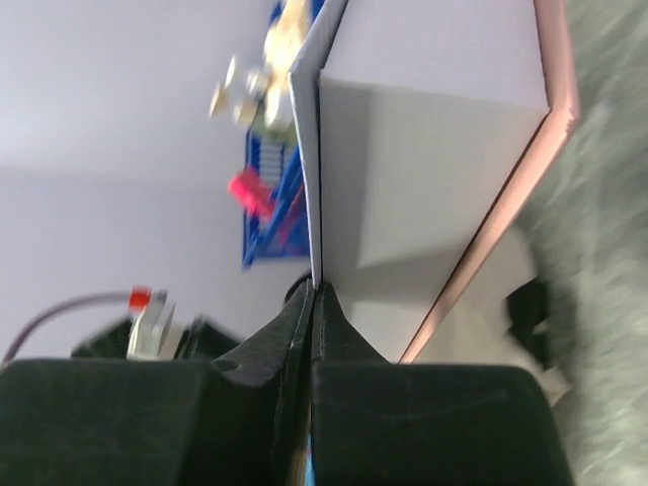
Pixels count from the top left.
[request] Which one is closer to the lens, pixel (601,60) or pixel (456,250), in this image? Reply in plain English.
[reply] Comparing pixel (601,60) with pixel (456,250), the nearer to the camera is pixel (456,250).
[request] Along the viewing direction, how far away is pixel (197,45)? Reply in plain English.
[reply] From the viewpoint of this photo, pixel (197,45) is 60.4 centimetres away.
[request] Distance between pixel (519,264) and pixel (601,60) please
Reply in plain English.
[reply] Taking depth into account, pixel (519,264) and pixel (601,60) are 17.2 centimetres apart.
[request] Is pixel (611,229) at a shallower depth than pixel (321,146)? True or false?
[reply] False.
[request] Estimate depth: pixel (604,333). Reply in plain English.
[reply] From the viewpoint of this photo, pixel (604,333) is 28.9 centimetres away.
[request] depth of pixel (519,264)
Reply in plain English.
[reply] Pixel (519,264) lies at roughly 33.0 centimetres from the camera.
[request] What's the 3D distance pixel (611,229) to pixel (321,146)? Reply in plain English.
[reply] Going straight from pixel (611,229) to pixel (321,146) covers 28.6 centimetres.
